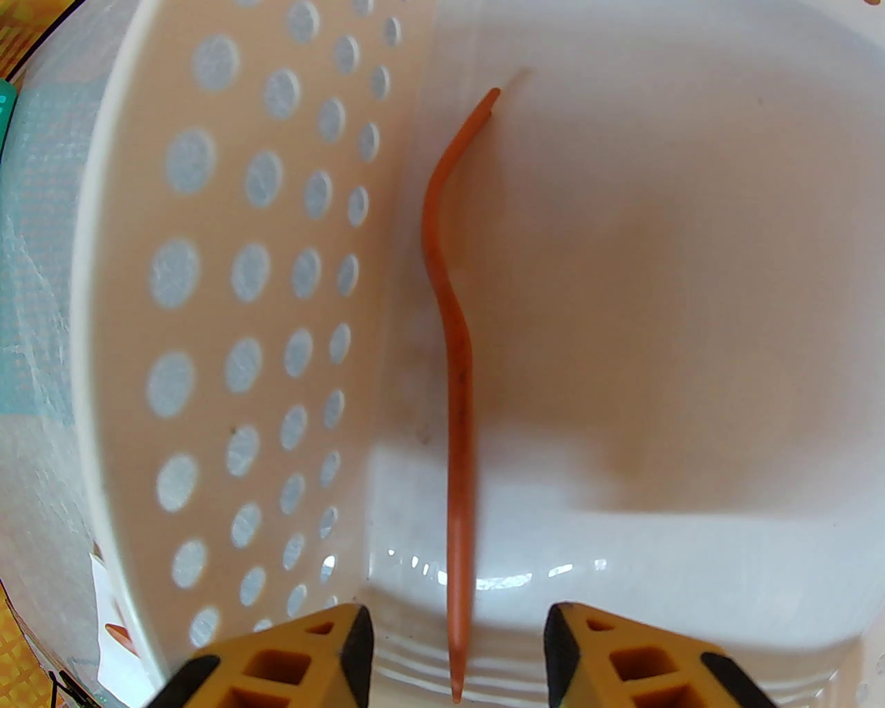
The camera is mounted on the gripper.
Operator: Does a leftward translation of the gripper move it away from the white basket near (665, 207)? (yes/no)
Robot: yes
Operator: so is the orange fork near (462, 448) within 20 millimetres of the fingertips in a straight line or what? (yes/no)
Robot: no
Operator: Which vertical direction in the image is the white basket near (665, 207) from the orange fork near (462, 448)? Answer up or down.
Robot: up
